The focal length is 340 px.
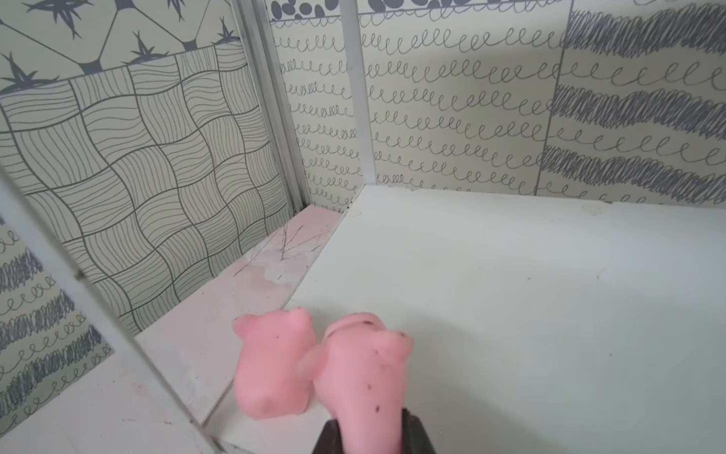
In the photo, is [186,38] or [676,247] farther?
[186,38]

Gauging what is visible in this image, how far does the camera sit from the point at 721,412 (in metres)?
0.11

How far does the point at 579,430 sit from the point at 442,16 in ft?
1.19

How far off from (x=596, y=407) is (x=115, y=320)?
0.16 metres

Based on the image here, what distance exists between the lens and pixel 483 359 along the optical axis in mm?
141

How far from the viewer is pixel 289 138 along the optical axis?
573 mm

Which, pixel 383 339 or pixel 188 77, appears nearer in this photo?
pixel 383 339

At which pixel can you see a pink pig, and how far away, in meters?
[368, 377], 0.086 meters

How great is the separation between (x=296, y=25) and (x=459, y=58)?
0.23 meters

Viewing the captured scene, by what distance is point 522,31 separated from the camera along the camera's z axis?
32.3cm

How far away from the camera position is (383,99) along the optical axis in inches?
17.50

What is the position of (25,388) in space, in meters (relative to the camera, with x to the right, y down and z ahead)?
(-0.371, 0.166, 0.366)

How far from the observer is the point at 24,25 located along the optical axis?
0.32 meters

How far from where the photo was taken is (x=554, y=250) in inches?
7.45

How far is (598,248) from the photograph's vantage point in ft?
0.61

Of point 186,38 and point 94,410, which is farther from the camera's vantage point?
point 186,38

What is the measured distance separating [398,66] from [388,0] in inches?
2.46

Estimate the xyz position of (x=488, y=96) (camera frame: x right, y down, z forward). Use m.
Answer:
(0.136, -0.130, 0.367)
